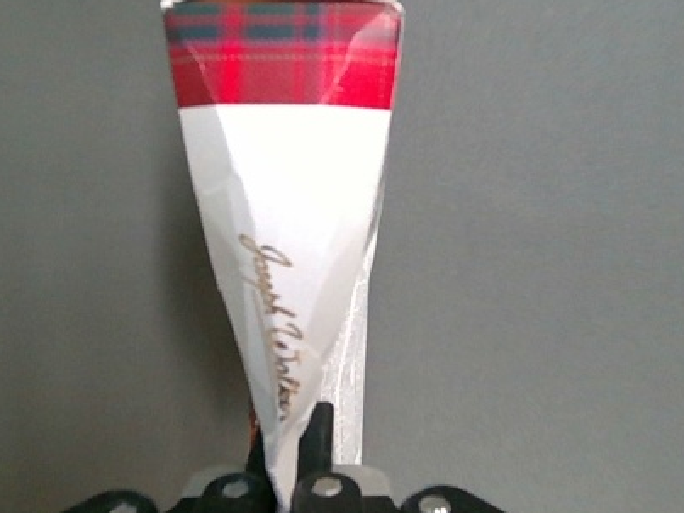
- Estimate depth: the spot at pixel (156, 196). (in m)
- 0.297 m
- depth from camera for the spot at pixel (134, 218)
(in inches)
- 11.8 in
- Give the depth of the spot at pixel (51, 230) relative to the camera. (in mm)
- 301 mm
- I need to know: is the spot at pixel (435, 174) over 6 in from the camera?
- Yes
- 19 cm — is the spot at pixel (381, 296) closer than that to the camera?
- No
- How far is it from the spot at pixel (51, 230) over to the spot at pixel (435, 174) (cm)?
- 17.7 cm
